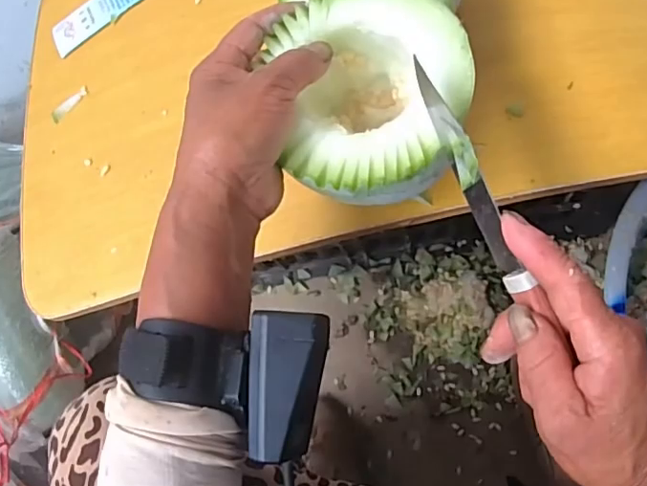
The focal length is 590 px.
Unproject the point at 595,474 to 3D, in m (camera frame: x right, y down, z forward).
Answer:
(0.121, 0.101, 0.228)

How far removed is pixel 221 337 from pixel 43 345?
0.39 meters

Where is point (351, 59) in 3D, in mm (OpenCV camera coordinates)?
(14, -112, 345)

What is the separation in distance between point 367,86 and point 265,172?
0.380ft

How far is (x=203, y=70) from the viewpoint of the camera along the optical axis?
305 mm

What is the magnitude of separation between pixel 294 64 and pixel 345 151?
5.3cm

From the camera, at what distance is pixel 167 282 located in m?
0.26

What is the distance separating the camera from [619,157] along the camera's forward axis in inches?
14.70

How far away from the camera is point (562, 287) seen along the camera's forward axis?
0.24 m

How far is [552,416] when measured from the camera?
23.6 centimetres

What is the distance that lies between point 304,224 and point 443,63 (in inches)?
6.07

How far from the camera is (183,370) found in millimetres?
247

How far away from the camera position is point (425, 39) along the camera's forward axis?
300mm

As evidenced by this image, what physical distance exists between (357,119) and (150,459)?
234mm

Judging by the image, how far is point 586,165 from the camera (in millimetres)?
376

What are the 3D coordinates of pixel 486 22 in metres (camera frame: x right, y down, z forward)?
(0.119, -0.177, 0.427)

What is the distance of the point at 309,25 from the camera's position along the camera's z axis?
1.044ft
